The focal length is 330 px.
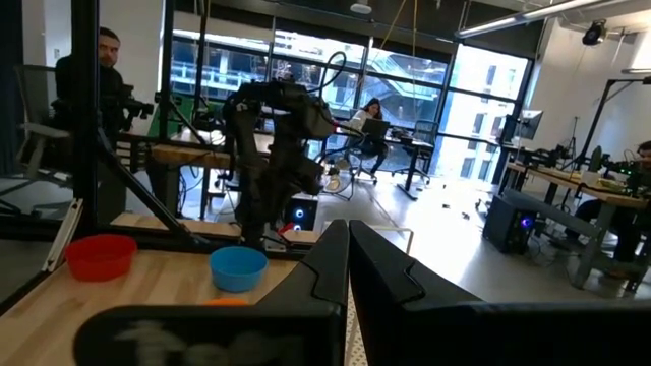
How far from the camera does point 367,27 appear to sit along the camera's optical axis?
4.554 metres

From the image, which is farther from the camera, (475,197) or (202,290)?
(475,197)

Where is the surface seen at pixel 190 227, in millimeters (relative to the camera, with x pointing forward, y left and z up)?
(867, 348, -120)

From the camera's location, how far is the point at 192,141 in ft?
5.921

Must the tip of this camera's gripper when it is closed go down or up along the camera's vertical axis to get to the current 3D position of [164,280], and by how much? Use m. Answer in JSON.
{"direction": "down", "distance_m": 0.177}

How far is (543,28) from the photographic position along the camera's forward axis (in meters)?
4.603

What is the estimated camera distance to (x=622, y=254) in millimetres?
3158

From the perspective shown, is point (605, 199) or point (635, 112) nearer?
point (605, 199)

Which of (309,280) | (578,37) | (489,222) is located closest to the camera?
(309,280)

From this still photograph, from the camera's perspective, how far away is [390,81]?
4.780 meters

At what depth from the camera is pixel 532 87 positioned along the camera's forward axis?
4.686 metres

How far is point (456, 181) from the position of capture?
16.829 ft

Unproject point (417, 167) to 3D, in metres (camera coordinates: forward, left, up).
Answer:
(5.161, -1.465, 0.220)

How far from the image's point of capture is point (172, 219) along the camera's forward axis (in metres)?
0.739

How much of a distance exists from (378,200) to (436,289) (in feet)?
14.184

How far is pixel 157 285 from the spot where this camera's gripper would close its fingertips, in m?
0.646

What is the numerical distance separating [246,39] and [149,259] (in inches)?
169.96

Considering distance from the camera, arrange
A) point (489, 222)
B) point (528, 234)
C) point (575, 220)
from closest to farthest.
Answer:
1. point (575, 220)
2. point (528, 234)
3. point (489, 222)

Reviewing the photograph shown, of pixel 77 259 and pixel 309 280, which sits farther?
pixel 77 259

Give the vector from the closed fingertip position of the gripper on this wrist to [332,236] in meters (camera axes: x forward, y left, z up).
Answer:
(-0.016, 0.008, 0.003)

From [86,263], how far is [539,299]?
3019 mm

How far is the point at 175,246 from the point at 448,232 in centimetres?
340.0

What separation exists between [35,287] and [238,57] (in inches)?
173.02

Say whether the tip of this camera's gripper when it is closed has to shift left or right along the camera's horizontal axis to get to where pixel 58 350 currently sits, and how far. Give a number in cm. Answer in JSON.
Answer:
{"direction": "left", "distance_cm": 38.1}

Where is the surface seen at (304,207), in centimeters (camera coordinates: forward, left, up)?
(246.9, 13.9, -19.7)

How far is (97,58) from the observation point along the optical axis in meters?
0.644

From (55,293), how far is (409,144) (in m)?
4.493
